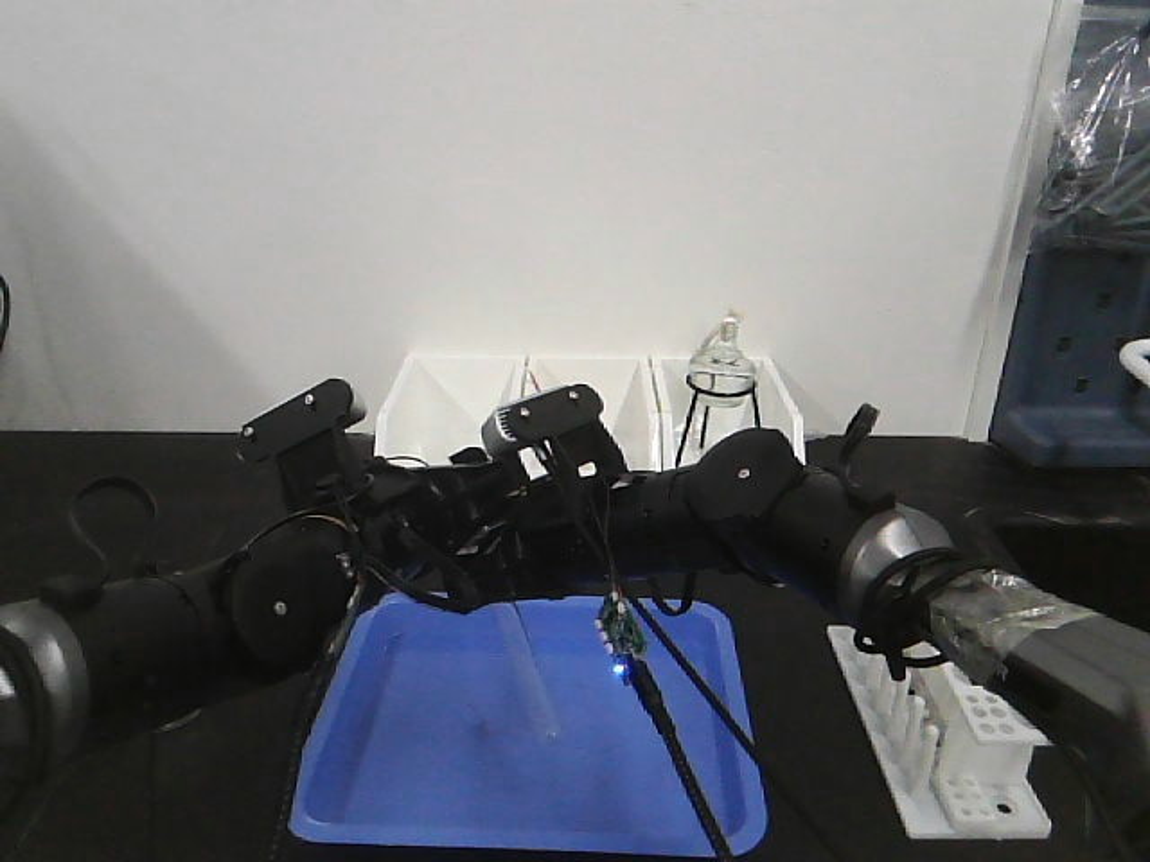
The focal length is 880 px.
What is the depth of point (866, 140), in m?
1.035
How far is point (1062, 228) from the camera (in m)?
0.969
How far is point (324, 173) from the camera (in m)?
1.054
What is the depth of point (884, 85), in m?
1.011
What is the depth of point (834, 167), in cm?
104.5
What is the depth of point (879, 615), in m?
0.350
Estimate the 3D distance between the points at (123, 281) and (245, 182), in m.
0.207
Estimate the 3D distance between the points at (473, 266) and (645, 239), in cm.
21.4
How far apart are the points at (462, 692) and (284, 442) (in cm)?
34.7
